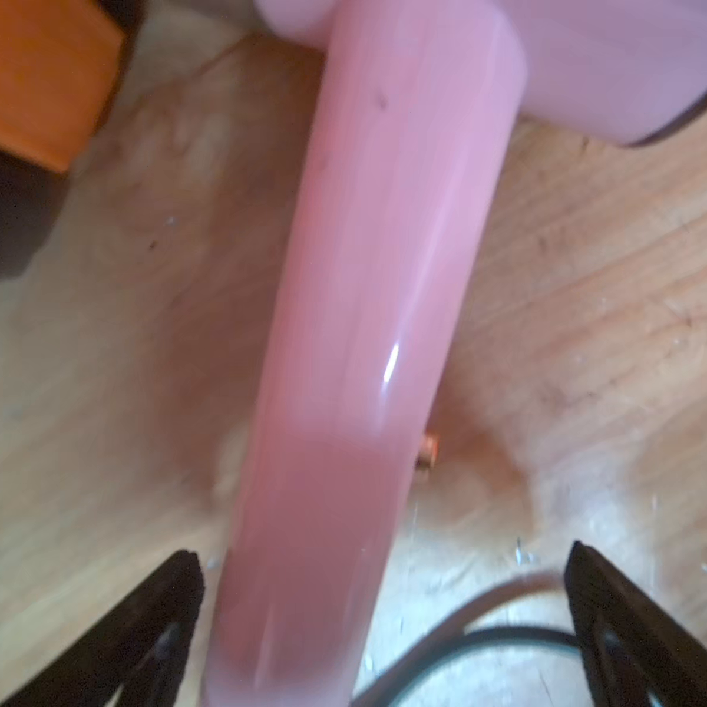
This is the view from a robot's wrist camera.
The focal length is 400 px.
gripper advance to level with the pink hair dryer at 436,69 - 22 millimeters
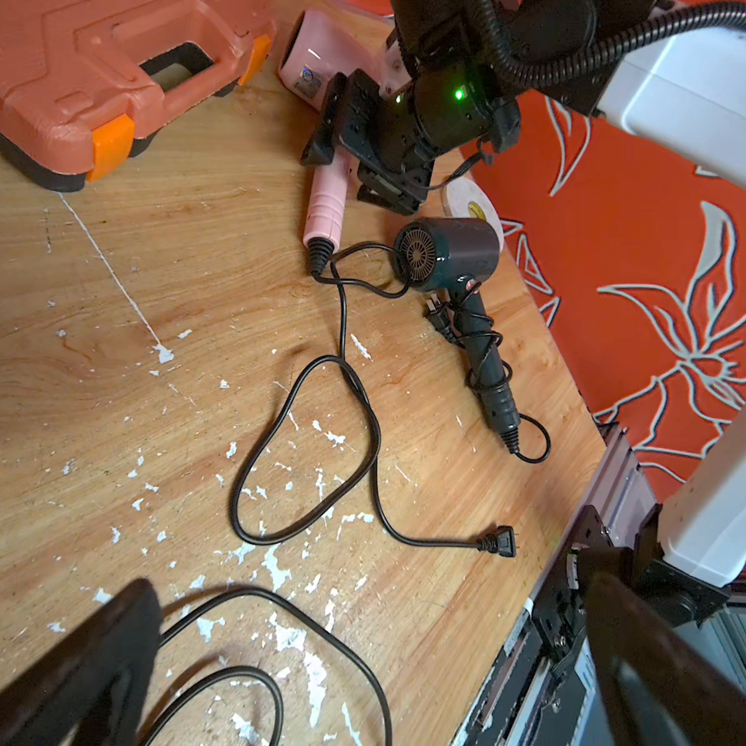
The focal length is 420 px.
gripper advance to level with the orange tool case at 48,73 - 231 millimeters
